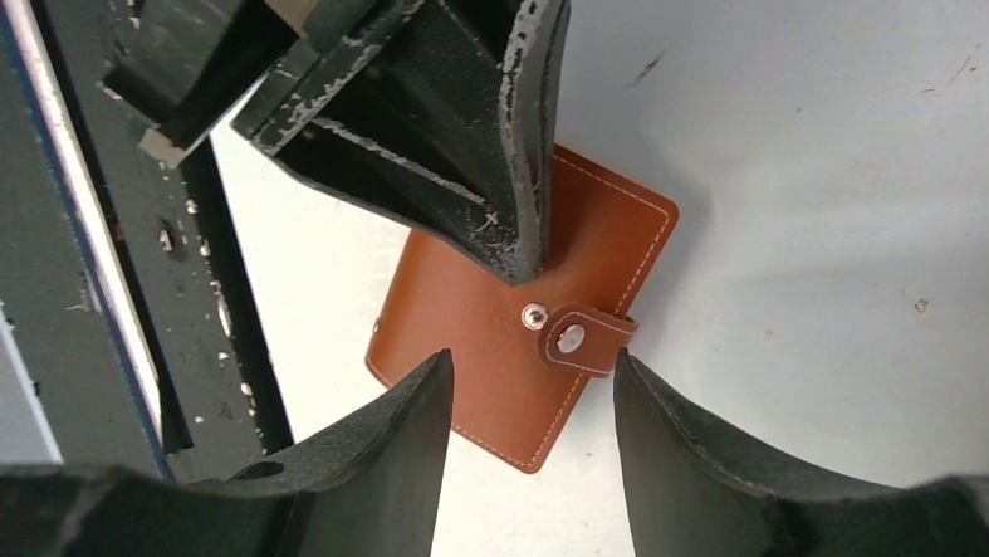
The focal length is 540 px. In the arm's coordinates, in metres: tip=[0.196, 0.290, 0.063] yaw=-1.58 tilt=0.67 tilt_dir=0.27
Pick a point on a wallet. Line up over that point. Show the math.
Wallet: pixel (534, 336)
Spot straight below the gripper: (542, 345)
Offset right in the image ≈ -0.005 m
Offset up in the image ≈ -0.002 m
Image right, in the arm's axes = (cos(yaw), sin(yaw)) = (cos(-1.58), sin(-1.58)) = (-0.009, -1.000)
Image up, in the arm's axes = (-sin(yaw), cos(yaw)) = (1.000, -0.009)
Move = offset right · image right + offset up · image up = -0.005 · (-0.009, -1.000) + (-0.002) · (1.000, -0.009) = (-0.002, 0.005) m
New position = tip + move = (0.196, 0.290) + (-0.002, 0.005) = (0.194, 0.295) m
Distance to move = √((-0.002)² + 0.005²) = 0.005 m
Lined up to begin with (within 0.02 m)? 0.005 < 0.02, so yes
